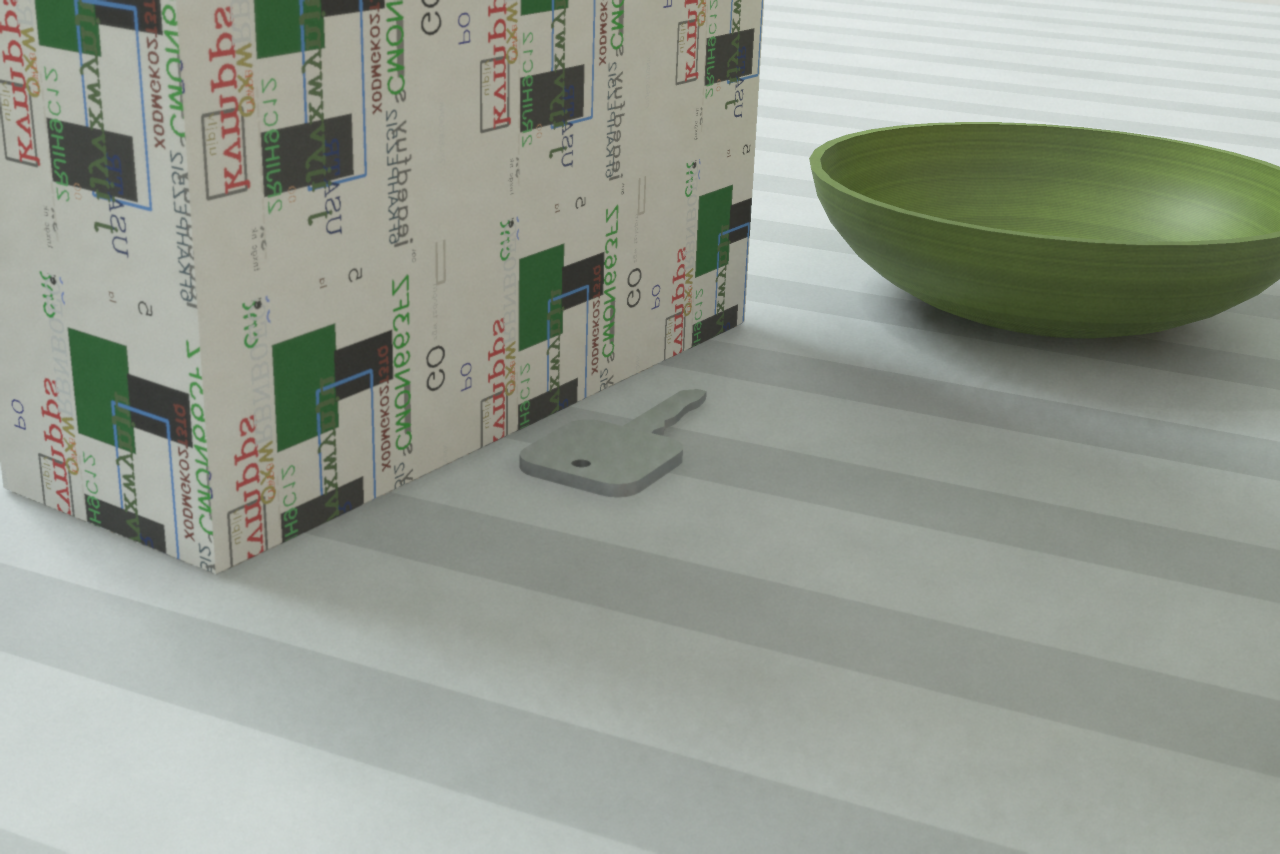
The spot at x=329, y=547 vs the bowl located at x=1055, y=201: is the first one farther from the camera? No
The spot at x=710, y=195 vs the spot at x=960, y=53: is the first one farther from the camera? No
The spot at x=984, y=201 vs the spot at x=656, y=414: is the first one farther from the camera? Yes
